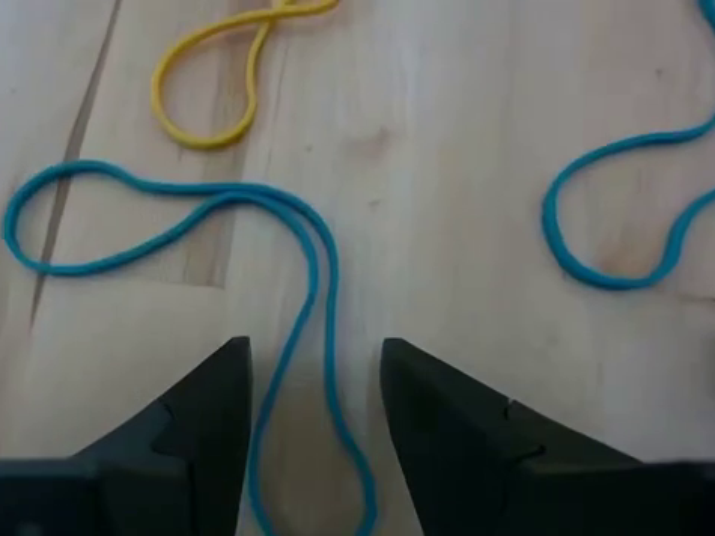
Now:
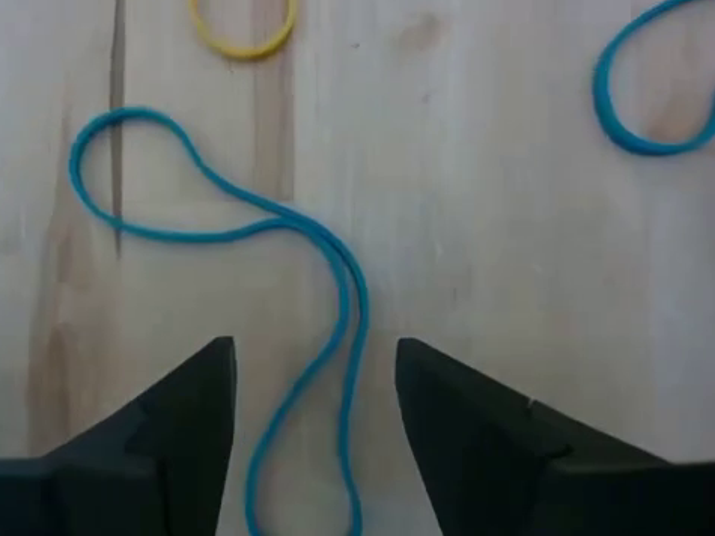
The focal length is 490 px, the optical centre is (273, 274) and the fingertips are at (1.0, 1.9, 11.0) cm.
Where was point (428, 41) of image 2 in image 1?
[380, 152]
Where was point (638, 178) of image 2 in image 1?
[591, 309]
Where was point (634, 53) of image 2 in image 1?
[582, 190]
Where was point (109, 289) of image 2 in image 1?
[13, 350]
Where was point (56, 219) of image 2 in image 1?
out of view
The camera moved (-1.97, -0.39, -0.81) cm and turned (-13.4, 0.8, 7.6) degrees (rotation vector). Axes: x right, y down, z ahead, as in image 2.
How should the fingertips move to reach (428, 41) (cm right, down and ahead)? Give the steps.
Match in image 1: (380, 152)
Lens distortion: small
With the camera's turn undone = (380, 152) rotated by (13.4, -0.8, -7.6) degrees = (356, 7)
Parallax in x = 356 - 428 = -72 px
Pixels from centre = 356 - 273 = 83 px
Depth = (focal length × move right - pixels from centre × move ahead) / parallax = (490 × (-1.97) - 83 × (-0.81)) / (-72) = (-965.3 - (-67.23)) / (-72) = -898.07 / (-72) = 12.5 cm
Right of the camera = (x - centre x) × depth / focal length = (428 - 273) × 12.5 / 490 = 4.0 cm
Down from the camera = (y - centre y) × depth / focal length = (41 - 274) × 12.5 / 490 = -5.9 cm
Offset = (right, down, depth) - fingertips = (4.0, -5.9, 12.5) - (1.0, 1.9, 11.0) = (3.0, -7.8, 1.5) cm
If I closed now, would that point be between the fingertips? no
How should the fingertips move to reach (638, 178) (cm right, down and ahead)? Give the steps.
Match in image 1: (591, 309)
Lens distortion: small
With the camera's turn undone = (591, 309) rotated by (13.4, -0.8, -7.6) degrees = (582, 151)
Parallax in x = 582 - 638 = -56 px
Pixels from centre = 582 - 273 = 309 px
Depth = (focal length × move right - pixels from centre × move ahead) / parallax = (490 × (-1.97) - 309 × (-0.81)) / (-56) = (-965.3 - (-250.29)) / (-56) = -715.01 / (-56) = 12.8 cm
Right of the camera ≈ 9.7 cm
Down from the camera ≈ -2.5 cm
Offset = (right, down, depth) - fingertips = (9.7, -2.5, 12.8) - (1.0, 1.9, 11.0) = (8.7, -4.4, 1.8) cm
If I closed now, would that point be between the fingertips? no
